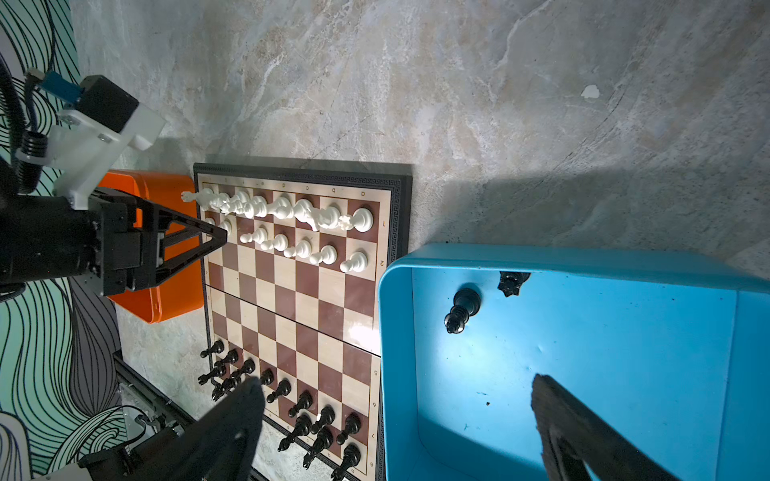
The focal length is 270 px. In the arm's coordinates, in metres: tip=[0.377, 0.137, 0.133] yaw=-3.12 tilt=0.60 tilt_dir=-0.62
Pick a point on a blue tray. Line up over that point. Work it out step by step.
Blue tray: pixel (640, 328)
Where the gripper would land: (469, 292)
Offset right in the image ≈ 0.098 m
Offset up in the image ≈ -0.008 m
Image right, in the arm's axes = (cos(yaw), sin(yaw)) = (cos(-3.12), sin(-3.12)) = (-1.000, -0.022)
Image up, in the arm's axes = (-sin(yaw), cos(yaw)) = (0.022, -1.000)
Move = offset right × image right + offset up × image up = 0.098 × (-1.000, -0.022) + (-0.008) × (0.022, -1.000) = (-0.098, 0.006) m
Goal = tip + move = (0.377, 0.137) + (-0.098, 0.006) = (0.279, 0.143) m
Length of the move = √((-0.098)² + 0.006²) = 0.098 m
Lined up already (within 0.02 m)? 0.098 ≥ 0.02, so no
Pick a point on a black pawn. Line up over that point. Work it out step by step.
Black pawn: pixel (354, 421)
Where the gripper would land: (469, 292)
Offset right in the image ≈ -0.102 m
Offset up in the image ≈ -0.133 m
Image right, in the arm's axes = (cos(yaw), sin(yaw)) = (cos(-3.12), sin(-3.12)) = (-1.000, -0.022)
Image up, in the arm's axes = (-sin(yaw), cos(yaw)) = (0.022, -1.000)
Move = offset right × image right + offset up × image up = -0.102 × (-1.000, -0.022) + (-0.133) × (0.022, -1.000) = (0.099, 0.135) m
Goal = tip + move = (0.377, 0.137) + (0.099, 0.135) = (0.476, 0.272) m
Length of the move = √(0.099² + 0.135²) = 0.167 m
Lined up already (within 0.02 m)? 0.167 ≥ 0.02, so no
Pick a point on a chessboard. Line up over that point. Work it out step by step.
Chessboard: pixel (290, 311)
Where the gripper would land: (469, 292)
Offset right in the image ≈ -0.183 m
Offset up in the image ≈ -0.047 m
Image right, in the arm's axes = (cos(yaw), sin(yaw)) = (cos(-3.12), sin(-3.12)) = (-1.000, -0.022)
Image up, in the arm's axes = (-sin(yaw), cos(yaw)) = (0.022, -1.000)
Move = offset right × image right + offset up × image up = -0.183 × (-1.000, -0.022) + (-0.047) × (0.022, -1.000) = (0.182, 0.051) m
Goal = tip + move = (0.377, 0.137) + (0.182, 0.051) = (0.559, 0.188) m
Length of the move = √(0.182² + 0.051²) = 0.189 m
Lined up already (within 0.02 m)? 0.189 ≥ 0.02, so no
